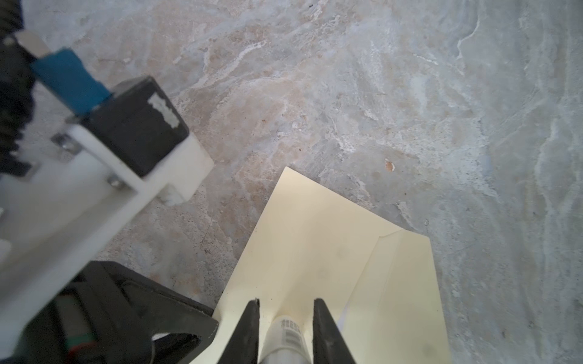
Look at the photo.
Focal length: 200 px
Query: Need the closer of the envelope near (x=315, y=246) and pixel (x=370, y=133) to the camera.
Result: the envelope near (x=315, y=246)
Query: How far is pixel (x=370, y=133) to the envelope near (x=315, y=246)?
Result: ~11.4 centimetres
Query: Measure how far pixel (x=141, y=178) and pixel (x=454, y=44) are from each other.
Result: ~31.8 centimetres
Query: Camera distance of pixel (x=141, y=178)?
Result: ~8.1 centimetres
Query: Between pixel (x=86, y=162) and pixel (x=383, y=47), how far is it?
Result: ~27.3 centimetres
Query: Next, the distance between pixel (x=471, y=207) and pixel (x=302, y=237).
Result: ~14.8 centimetres
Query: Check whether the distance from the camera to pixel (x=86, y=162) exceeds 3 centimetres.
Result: yep
